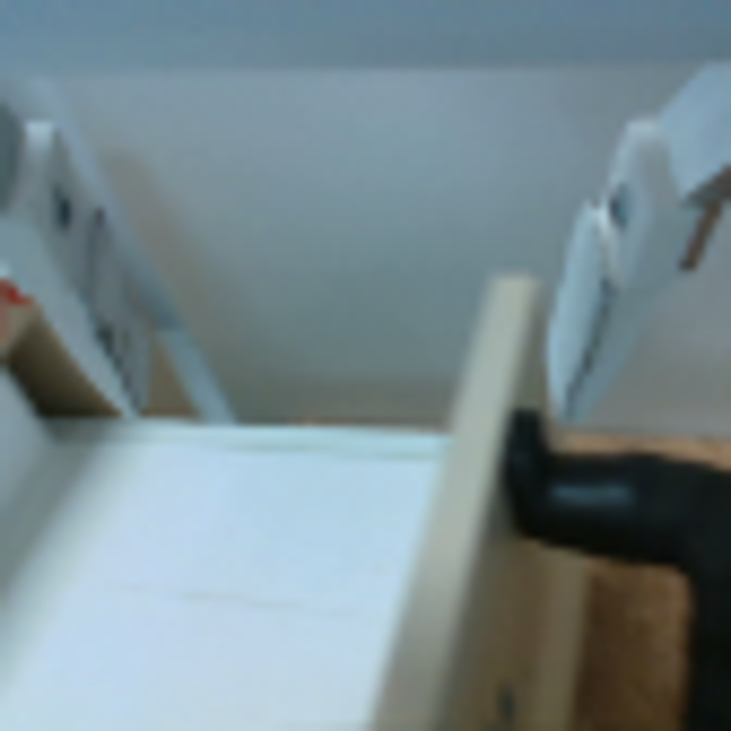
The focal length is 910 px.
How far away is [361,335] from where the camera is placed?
49.8 centimetres

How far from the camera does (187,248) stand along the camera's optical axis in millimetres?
483

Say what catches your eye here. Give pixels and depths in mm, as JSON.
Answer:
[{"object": "black handle", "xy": [622, 491], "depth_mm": 267}]

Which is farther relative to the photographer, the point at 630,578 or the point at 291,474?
the point at 630,578

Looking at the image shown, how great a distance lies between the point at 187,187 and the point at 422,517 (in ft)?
0.706

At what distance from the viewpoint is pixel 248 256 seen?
0.477 m

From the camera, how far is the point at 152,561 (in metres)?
0.357

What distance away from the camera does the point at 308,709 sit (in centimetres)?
29.5

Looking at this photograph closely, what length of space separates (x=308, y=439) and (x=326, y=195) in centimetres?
12.5

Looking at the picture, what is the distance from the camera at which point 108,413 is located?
45.2cm

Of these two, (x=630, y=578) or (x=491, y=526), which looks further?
(x=630, y=578)

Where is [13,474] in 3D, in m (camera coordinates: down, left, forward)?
(0.048, 0.161, 0.412)

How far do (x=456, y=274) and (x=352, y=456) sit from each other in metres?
0.126

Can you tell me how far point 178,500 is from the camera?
37.8cm

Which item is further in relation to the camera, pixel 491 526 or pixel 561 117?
pixel 561 117

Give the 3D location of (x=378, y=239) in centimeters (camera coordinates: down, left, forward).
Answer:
(-6.3, -0.2, 44.8)

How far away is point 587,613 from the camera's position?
42.9 centimetres

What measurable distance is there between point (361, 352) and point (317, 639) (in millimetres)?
220
